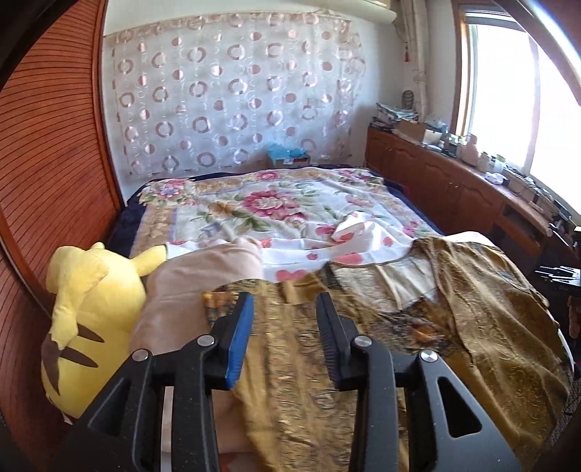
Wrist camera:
(1) How far from the camera would you say pixel (137, 100) is? (Unit: m)
Solution: ~1.23m
(2) distance from pixel (348, 64) to pixel (137, 100)? (Unit: m)
Solution: ~1.80m
(3) Pixel (224, 119) — depth? (Unit: m)
Solution: ~1.56m
(4) For this image, determine the depth of pixel (222, 79). (Unit: m)
Solution: ~1.36m
(5) Tell me which of pixel (325, 74) and pixel (425, 227) sits nearer to the lens.
Solution: Pixel (425, 227)
